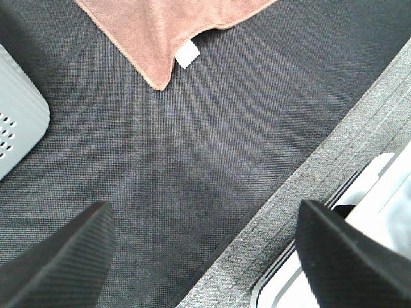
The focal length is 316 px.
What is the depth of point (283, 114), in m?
0.358
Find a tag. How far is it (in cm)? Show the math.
Position in the image: (187, 54)
Endpoints: (178, 62), (195, 45)
Span in pixels = √((195 - 178)² + (62 - 45)²) = 24 px
Actual span ≈ 2.9 cm
Depth = focal length · actual span / span in pixels = 316 · 2.9 / 24 = 38.2 cm
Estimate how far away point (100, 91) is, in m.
0.376
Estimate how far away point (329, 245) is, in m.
0.094
